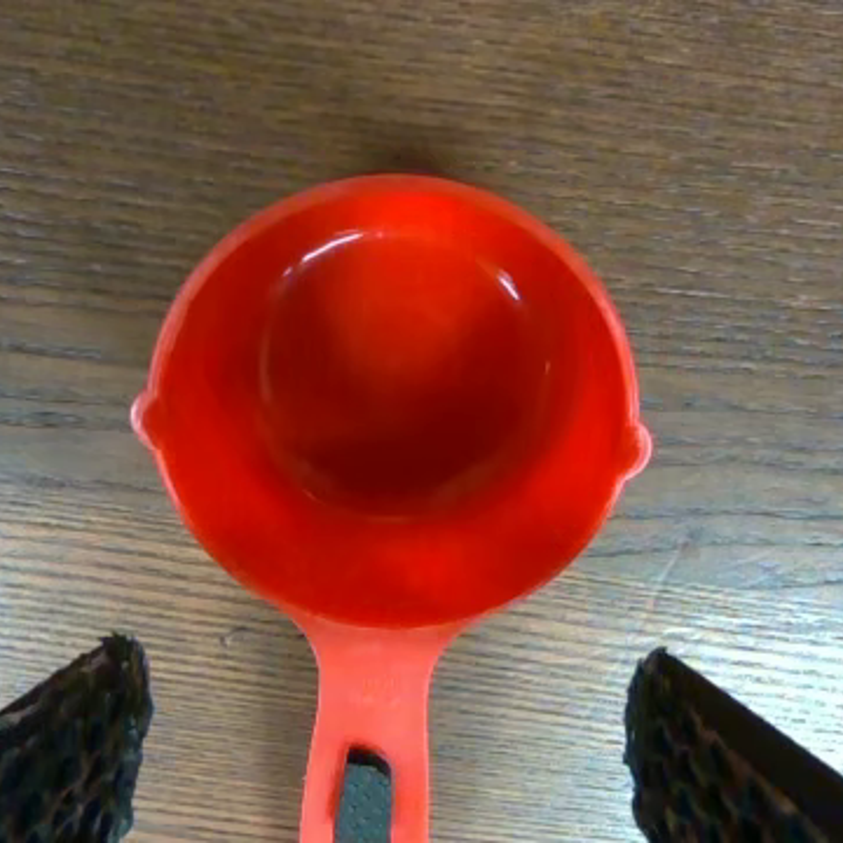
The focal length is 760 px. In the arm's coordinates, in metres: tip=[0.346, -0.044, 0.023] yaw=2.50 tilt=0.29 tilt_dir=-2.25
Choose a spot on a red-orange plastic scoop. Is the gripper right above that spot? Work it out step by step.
Red-orange plastic scoop: pixel (389, 401)
Spot straight below the gripper: (394, 649)
Offset right in the image ~ 0.000 m
Offset up in the image ~ 0.032 m
Image right, in the arm's axes = (cos(yaw), sin(yaw)) = (cos(2.50), sin(2.50)) = (-0.801, 0.598)
Image up, in the arm's axes = (-sin(yaw), cos(yaw)) = (-0.598, -0.801)
Move = offset right * image right + offset up * image up = 0.000 * (-0.801, 0.598) + 0.032 * (-0.598, -0.801) = (-0.019, -0.026) m
Goal = tip + move = (0.346, -0.044) + (-0.019, -0.026) = (0.327, -0.070) m
Length of the move = sqrt((-0.019)**2 + (-0.026)**2) = 0.032 m
Lined up (within 0.02 m)? 0.032 >= 0.02, so no
